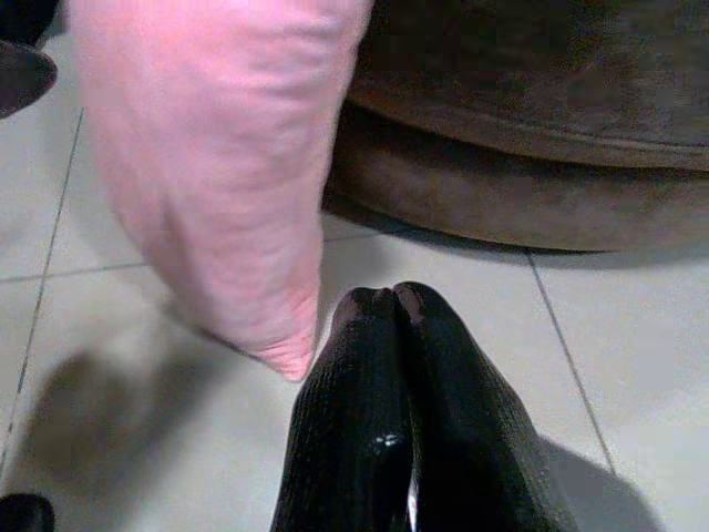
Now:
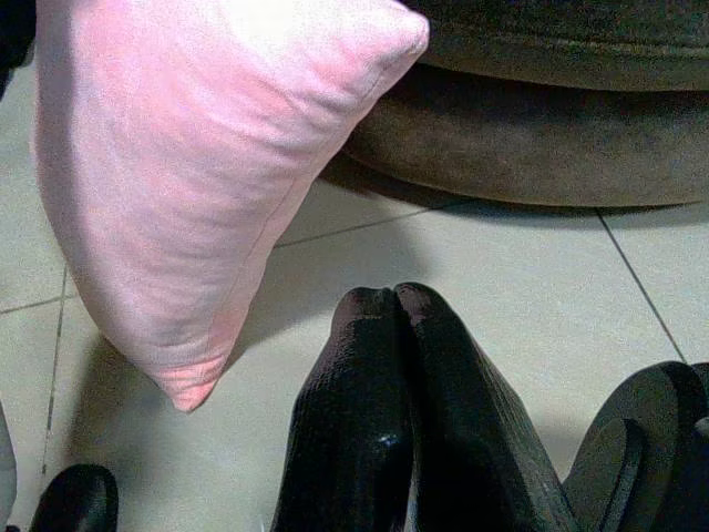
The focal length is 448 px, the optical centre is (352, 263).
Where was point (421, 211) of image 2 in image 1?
[375, 233]
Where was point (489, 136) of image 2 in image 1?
[430, 178]
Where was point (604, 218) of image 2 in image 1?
[532, 256]
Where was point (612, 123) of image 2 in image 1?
[526, 180]
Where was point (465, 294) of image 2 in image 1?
hidden
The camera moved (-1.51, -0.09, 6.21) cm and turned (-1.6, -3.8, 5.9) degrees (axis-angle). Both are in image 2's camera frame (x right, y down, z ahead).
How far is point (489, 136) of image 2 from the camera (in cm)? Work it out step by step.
Match in image 1: (430, 178)
Lens distortion: small
Without the rotation = (430, 178) rotated by (1.6, 3.8, -5.9) degrees = (451, 154)
Parallax in x = 451 − 489 = -38 px
Pixels from centre = 451 − 352 = 99 px
Depth = (focal length × move right − pixels from centre × move ahead) / parallax = (448 × (-1.51) − 99 × 6.21) / (-38) = (-676.48 − 614.79) / (-38) = -1291.27 / (-38) = 34.0 cm
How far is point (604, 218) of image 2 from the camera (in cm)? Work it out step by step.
Match in image 1: (532, 256)
Lens distortion: small
Without the rotation = (532, 256) rotated by (1.6, 3.8, -5.9) degrees = (565, 222)
Parallax in x = 565 − 604 = -39 px
Pixels from centre = 565 − 352 = 213 px
Depth = (focal length × move right − pixels from centre × move ahead) / parallax = (448 × (-1.51) − 213 × 6.21) / (-39) = (-676.48 − 1322.73) / (-39) = -1999.21 / (-39) = 51.3 cm
